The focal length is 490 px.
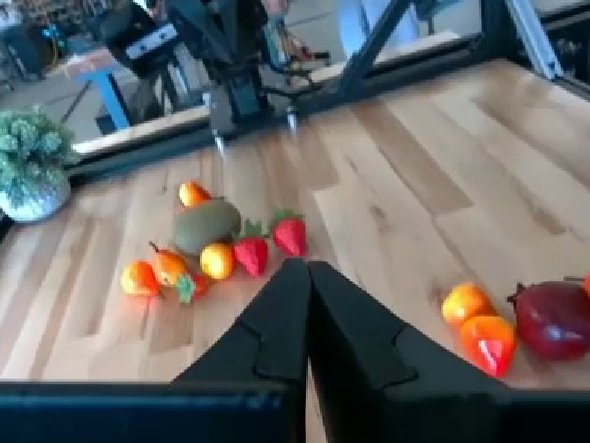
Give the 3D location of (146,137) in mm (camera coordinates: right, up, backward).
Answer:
(-238, 134, -765)

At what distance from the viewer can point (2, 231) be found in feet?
2.119

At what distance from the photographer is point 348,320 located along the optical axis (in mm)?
78

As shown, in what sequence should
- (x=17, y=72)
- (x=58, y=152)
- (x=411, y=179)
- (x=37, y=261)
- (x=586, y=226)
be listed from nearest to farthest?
(x=586, y=226), (x=411, y=179), (x=37, y=261), (x=58, y=152), (x=17, y=72)

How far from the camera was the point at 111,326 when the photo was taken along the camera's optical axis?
0.442 m

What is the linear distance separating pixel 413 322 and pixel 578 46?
568 mm

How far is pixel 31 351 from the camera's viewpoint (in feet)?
1.447

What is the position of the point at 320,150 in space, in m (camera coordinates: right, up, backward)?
(0.031, 0.090, -0.624)

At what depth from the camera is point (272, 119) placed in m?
0.710

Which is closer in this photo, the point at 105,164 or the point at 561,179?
the point at 561,179

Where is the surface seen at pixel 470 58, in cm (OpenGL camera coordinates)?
(25.0, 23.3, -71.1)

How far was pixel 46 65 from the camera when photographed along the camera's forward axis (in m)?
4.545

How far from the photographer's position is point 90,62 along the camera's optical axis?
1.630m

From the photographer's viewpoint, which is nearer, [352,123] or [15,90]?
[352,123]

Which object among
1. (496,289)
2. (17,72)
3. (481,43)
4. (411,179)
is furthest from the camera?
(17,72)

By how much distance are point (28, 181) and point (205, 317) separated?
0.342 m

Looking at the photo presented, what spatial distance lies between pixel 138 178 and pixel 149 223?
0.144m

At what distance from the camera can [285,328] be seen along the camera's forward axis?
7.4 cm

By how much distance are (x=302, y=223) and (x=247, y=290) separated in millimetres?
81

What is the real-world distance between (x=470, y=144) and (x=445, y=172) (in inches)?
2.33

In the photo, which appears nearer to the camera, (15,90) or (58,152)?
(58,152)

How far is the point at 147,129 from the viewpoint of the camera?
2.737ft

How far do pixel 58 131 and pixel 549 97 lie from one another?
1.996 ft
